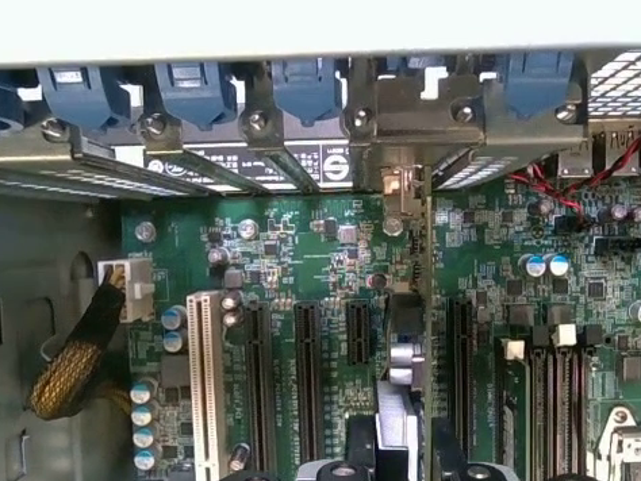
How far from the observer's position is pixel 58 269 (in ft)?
0.629

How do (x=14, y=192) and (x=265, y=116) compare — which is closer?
(x=265, y=116)

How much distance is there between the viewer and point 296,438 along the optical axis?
0.715ft

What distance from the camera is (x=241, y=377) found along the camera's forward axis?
21.9cm

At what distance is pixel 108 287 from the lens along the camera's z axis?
0.590ft

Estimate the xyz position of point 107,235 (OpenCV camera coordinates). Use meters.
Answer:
(-0.086, -0.002, 0.224)

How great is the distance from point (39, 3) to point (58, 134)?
0.155 feet

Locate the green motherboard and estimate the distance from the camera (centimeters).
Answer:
(319,245), 21.7 centimeters

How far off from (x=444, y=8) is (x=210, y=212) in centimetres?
16.8

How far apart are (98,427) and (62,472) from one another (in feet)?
0.078

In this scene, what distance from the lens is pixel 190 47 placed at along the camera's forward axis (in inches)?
2.59

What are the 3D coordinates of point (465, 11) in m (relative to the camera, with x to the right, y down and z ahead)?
(0.017, -0.027, 0.063)

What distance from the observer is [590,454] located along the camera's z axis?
8.22 inches

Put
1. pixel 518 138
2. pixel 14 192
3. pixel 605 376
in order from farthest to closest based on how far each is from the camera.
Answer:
pixel 605 376 > pixel 14 192 > pixel 518 138

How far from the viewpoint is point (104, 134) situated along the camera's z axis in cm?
11.0

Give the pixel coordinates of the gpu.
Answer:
[417,333]

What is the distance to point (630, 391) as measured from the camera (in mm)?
208

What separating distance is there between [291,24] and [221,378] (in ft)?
0.582

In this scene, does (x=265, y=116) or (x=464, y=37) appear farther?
(x=265, y=116)
